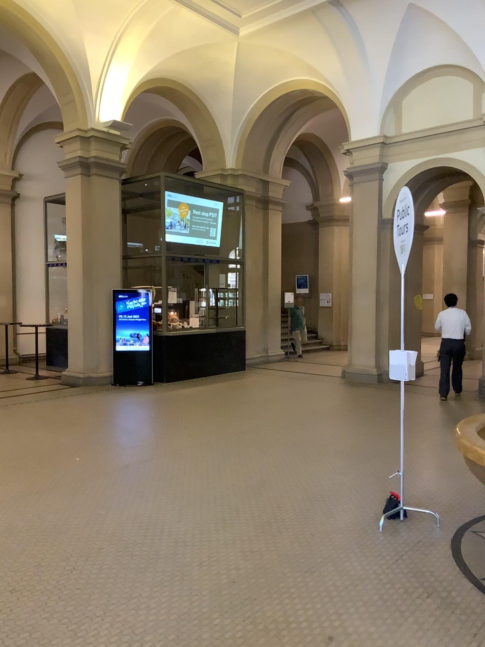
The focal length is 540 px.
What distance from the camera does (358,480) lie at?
472 centimetres

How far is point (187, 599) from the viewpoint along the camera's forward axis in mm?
2934

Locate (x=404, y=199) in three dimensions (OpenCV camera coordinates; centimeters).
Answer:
(120, -86, 397)

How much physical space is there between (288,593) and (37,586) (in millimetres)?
1412

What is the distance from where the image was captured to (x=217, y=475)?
4.89 m

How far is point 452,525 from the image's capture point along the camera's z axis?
3.86 m

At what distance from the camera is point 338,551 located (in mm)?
3463

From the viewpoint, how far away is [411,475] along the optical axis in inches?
193

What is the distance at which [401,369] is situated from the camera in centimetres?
392

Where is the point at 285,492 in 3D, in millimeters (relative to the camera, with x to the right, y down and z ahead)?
(365, 1465, 4465)

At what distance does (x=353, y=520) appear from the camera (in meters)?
3.91

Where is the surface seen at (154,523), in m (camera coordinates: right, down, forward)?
(-0.63, 1.49, 3.89)

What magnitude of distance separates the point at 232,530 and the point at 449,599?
1458 mm

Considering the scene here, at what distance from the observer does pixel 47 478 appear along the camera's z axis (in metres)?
4.76

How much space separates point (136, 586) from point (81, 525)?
944mm
